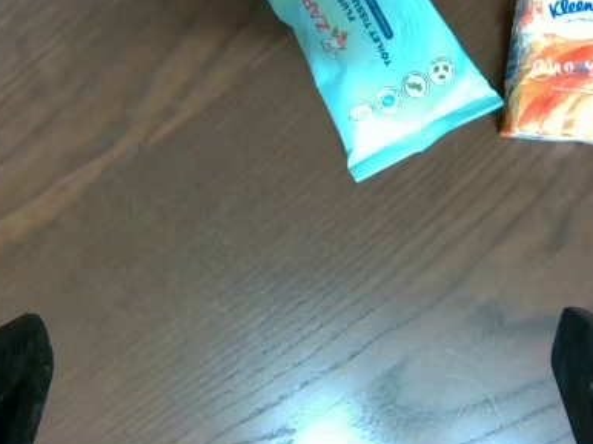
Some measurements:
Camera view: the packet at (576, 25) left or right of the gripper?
right
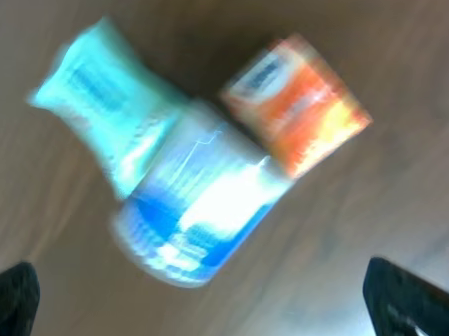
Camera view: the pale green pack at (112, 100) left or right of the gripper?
left
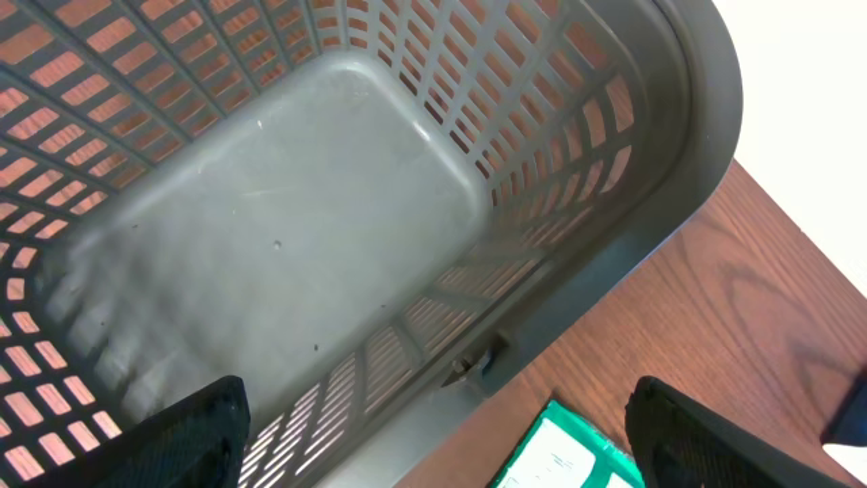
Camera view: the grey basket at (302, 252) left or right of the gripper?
left
